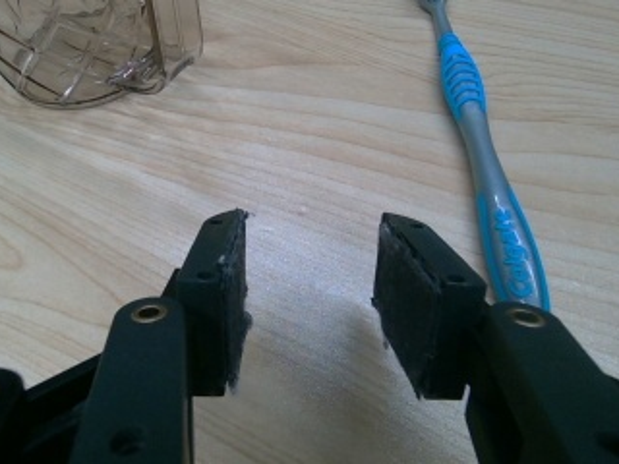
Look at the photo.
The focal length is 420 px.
What is the distance between the camera and the spot at pixel (500,37) (millimeters)? Reply in plain English. -> The camera is 189 millimetres from the spot at pixel (500,37).
What's the distance to the handle at (488,174) from the camera position (millimeters)? Reply in plain English. -> 138 millimetres or so.
Find the distance between the spot at pixel (147,341) and the camera. (in millimeters) Reply in plain English. -> Approximately 62 millimetres.
